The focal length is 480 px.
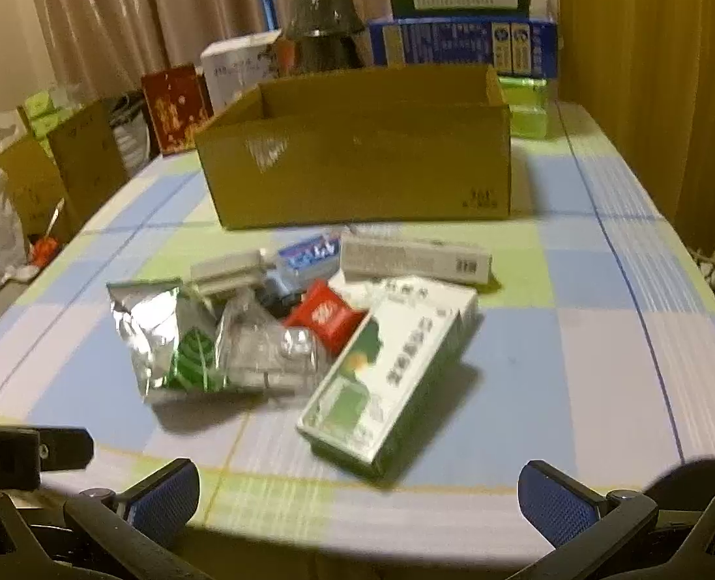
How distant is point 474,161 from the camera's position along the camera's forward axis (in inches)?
18.50

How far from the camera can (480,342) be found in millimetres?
362

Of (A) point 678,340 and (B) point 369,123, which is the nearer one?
(A) point 678,340

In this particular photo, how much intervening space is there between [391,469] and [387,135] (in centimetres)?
32.0

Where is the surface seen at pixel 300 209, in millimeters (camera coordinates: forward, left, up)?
(538, 63, 90)

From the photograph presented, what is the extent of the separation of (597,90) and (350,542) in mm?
900

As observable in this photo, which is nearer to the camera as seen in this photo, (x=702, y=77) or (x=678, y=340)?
(x=678, y=340)

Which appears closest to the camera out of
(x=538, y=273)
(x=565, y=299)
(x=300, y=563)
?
(x=300, y=563)

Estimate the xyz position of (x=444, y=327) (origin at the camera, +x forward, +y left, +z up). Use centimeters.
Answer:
(30.4, -5.5, -2.3)

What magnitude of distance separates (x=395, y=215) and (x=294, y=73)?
0.374 m

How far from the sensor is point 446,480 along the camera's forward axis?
27.2 cm

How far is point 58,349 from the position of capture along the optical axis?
1.413 feet

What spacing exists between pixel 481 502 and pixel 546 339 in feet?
0.488

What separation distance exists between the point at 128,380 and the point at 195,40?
163.8 cm

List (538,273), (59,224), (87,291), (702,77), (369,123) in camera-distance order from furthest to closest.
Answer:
(59,224) → (702,77) → (87,291) → (369,123) → (538,273)

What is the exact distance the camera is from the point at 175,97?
76.8 cm

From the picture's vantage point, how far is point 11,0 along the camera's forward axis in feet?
4.855

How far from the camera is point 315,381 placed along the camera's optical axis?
13.39 inches

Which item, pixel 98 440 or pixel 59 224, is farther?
pixel 59 224

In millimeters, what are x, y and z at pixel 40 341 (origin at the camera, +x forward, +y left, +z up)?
(449, 344, -46)

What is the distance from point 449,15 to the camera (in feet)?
2.047

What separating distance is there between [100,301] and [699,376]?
577mm

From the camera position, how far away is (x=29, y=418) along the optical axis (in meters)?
0.358
